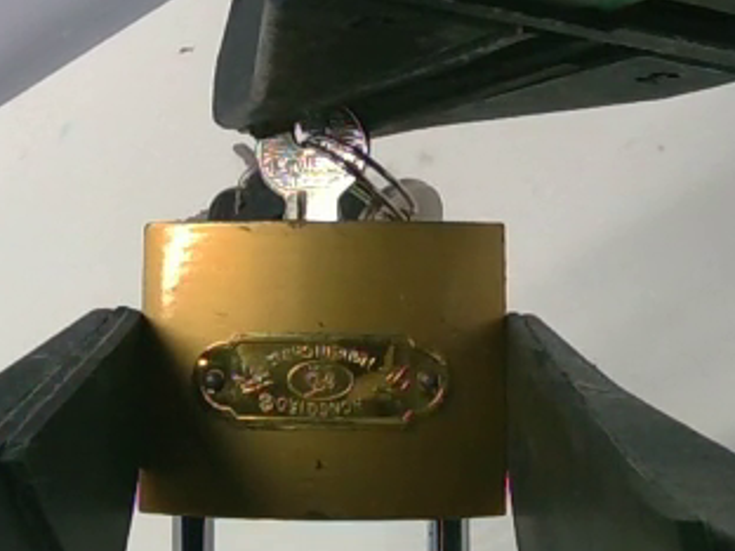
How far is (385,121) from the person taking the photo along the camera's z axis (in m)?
0.146

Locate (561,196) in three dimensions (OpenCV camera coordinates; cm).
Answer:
(6.8, -2.8, 32.6)

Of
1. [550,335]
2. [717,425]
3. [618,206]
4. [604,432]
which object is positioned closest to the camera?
[604,432]

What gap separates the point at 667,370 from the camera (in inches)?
10.56

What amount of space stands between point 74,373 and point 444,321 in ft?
0.179

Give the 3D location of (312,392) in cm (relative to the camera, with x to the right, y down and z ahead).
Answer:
(-0.8, 1.7, 13.9)

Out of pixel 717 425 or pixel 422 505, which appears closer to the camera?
pixel 422 505

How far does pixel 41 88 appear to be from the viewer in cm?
58.8

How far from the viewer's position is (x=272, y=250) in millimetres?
138

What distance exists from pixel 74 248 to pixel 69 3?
0.237 meters

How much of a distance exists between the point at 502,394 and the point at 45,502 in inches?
2.78

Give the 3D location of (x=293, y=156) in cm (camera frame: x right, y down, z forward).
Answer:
(-1.2, -1.9, 14.9)

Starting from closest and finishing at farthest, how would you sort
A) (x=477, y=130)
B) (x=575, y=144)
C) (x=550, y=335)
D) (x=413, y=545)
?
(x=550, y=335) < (x=413, y=545) < (x=575, y=144) < (x=477, y=130)

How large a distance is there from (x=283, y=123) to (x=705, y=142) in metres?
0.207

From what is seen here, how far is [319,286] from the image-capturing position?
138 mm

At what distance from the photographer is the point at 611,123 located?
1.100 ft

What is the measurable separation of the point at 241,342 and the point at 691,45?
2.98 inches

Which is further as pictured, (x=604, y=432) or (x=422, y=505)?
(x=422, y=505)

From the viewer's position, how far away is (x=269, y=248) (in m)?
0.138

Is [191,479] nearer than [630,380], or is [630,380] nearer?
[191,479]

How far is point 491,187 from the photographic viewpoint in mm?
345

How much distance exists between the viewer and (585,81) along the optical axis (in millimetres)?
116

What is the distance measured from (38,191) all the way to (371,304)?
41.5cm
